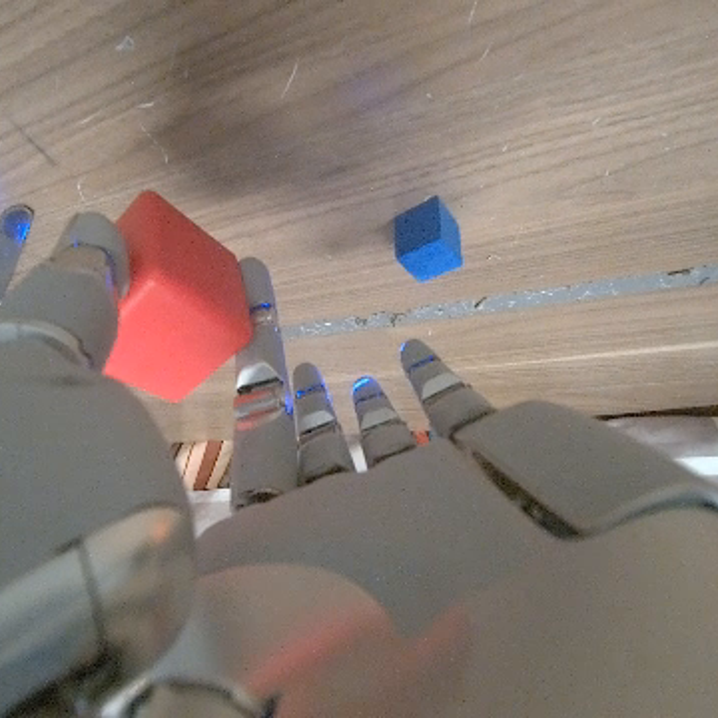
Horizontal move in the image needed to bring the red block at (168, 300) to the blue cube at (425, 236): right.
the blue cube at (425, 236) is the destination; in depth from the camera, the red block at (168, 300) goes farther
